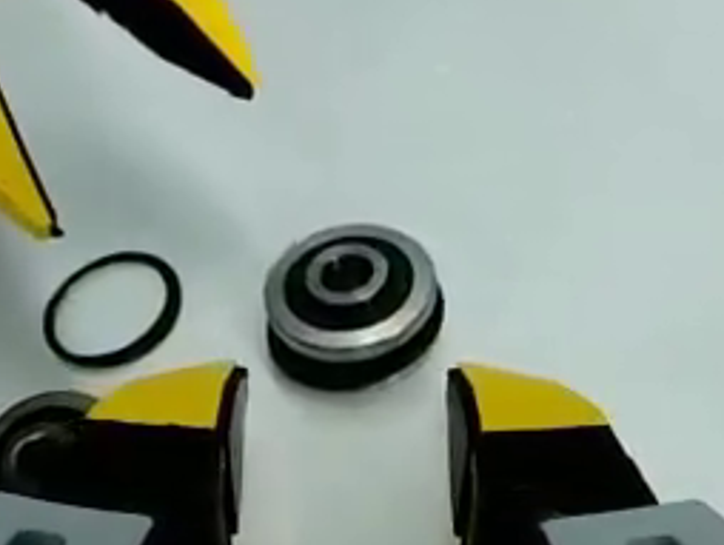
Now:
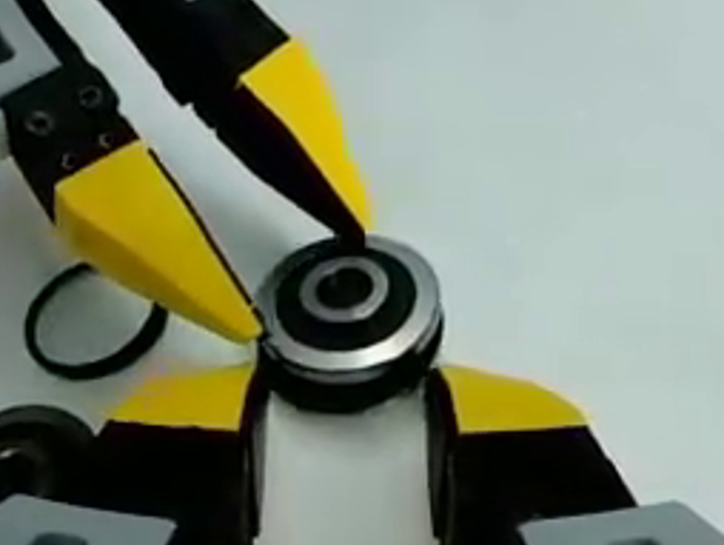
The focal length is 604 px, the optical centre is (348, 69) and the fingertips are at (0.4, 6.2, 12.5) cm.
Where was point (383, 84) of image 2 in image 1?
[377, 81]
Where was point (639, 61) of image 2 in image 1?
[628, 56]
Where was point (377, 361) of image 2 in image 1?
[378, 340]
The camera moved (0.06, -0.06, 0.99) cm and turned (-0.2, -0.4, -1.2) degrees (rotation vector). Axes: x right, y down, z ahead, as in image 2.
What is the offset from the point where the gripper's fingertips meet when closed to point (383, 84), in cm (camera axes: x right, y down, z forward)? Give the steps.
Same point in image 1: (377, 81)
Lens distortion: small
With the camera's turn undone = (377, 81) rotated by (0.2, 0.4, 1.2) degrees = (381, 80)
Shift in y = 80 - 84 = -4 px, too small to triangulate
Estimated depth ≈ 25.3 cm
Right of the camera = (x - centre x) × depth / focal length = (383 - 348) × 25.3 / 604 = 1.5 cm
Down from the camera = (y - centre y) × depth / focal length = (84 - 69) × 25.3 / 604 = 0.6 cm
Offset = (right, down, depth) - fingertips = (1.5, 0.6, 25.3) - (0.4, 6.2, 12.5) = (1.1, -5.6, 12.8) cm
Between the fingers? no
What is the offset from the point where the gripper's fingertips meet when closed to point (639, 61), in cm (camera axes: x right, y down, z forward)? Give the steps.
Same point in image 1: (628, 56)
Lens distortion: too large to triangulate
Estimated depth ≈ 24.2 cm
Right of the camera ≈ 12.7 cm
Down from the camera ≈ -0.4 cm
Offset = (right, down, depth) - fingertips = (12.7, -0.4, 24.2) - (0.4, 6.2, 12.5) = (12.3, -6.6, 11.7) cm
Between the fingers? no
